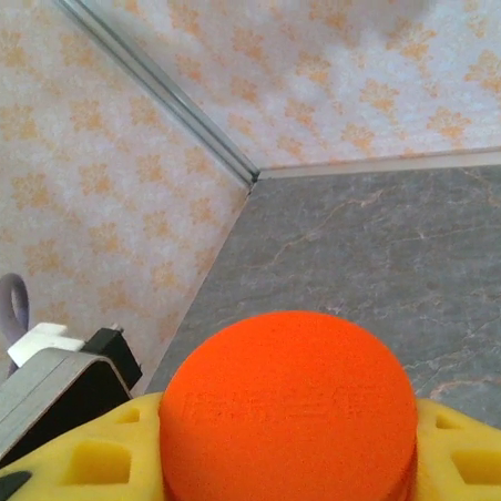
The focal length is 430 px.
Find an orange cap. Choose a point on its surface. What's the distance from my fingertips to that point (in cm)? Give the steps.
Where the fingertips would meet: pixel (299, 425), depth ≈ 9.3 cm
Orange cap: pixel (289, 412), depth ≈ 7.5 cm
Ahead = object depth - fingertip depth = 7.5 - 9.3 = -1.8 cm
Right of the fingertips ≈ -0.2 cm
Down from the fingertips ≈ -0.9 cm
Distance = sqrt(ahead^2 + right^2 + down^2) = sqrt((-1.8)^2 + (-0.2)^2 + (-0.9)^2) = 2.0 cm
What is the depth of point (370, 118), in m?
0.597
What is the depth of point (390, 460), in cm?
6.9
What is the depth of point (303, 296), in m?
0.588
